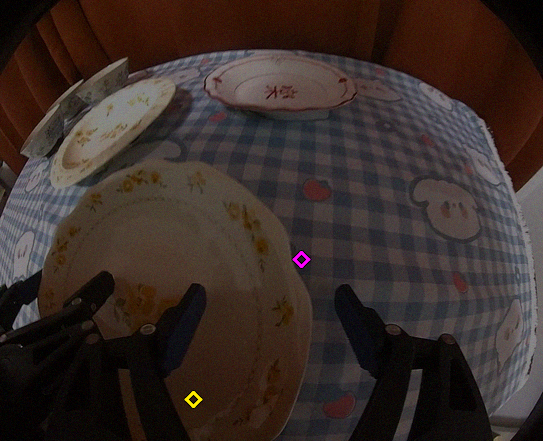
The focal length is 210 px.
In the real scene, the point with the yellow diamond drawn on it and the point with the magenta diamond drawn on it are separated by 5 inches, point to point.
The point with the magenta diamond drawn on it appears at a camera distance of 5 inches.
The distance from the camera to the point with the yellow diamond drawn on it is 4 inches.
